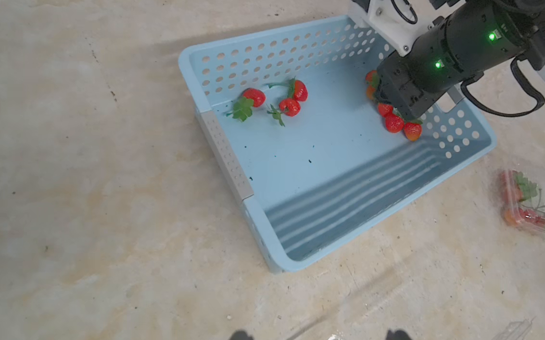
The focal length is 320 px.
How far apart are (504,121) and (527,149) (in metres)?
0.05

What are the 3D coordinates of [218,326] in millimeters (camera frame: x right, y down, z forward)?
(-45, 126, 293)

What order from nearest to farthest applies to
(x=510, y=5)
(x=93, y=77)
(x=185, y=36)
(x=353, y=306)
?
(x=510, y=5)
(x=353, y=306)
(x=93, y=77)
(x=185, y=36)

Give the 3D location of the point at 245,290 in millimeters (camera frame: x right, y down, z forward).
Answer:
(-23, 103, 308)

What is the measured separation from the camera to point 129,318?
0.932 feet

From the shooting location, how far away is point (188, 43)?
0.40 meters

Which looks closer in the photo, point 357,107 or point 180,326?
point 180,326

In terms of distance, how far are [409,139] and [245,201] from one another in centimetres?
26.3

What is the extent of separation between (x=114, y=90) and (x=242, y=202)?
0.20m

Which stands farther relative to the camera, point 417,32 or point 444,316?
point 444,316

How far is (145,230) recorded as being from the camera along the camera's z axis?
1.023 feet

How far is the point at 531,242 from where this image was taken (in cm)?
40.1

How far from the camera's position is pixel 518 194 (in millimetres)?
394

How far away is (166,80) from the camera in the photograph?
0.38 metres

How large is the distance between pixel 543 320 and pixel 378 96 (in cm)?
31.9

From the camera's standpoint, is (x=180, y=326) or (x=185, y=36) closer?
(x=180, y=326)

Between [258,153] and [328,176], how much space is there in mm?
83

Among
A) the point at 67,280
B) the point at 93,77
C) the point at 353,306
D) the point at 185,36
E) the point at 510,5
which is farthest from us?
the point at 185,36

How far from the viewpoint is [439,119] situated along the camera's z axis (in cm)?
38.3

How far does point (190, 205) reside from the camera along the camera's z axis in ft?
1.07

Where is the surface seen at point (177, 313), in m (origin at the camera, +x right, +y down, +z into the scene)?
(-0.078, 0.113, 0.291)

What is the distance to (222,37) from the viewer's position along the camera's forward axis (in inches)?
16.41
